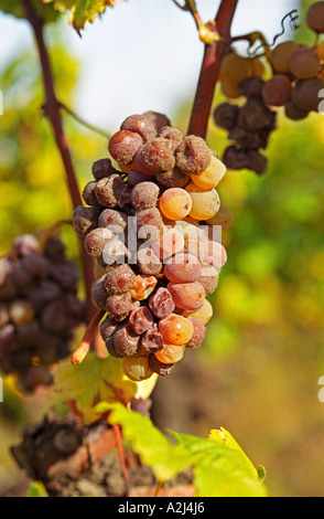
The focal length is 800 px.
Operator: How far from the individual grape located at (193, 155) is the green vine leaf located at (189, 453)? In cm, please.
Robot: Around 12.1 cm.
Operator: Determine whether the individual grape located at (193, 155) is positioned farther from the camera than the yellow vine leaf located at (97, 385).
Robot: No.
Operator: From the camera, how far is the moldy grape bunch located at (154, 242)? In cm, please.
Robot: Around 33.9 cm.
Operator: Report the depth value at the green vine leaf located at (189, 453). In cm, please.
Robot: Around 31.9 cm.
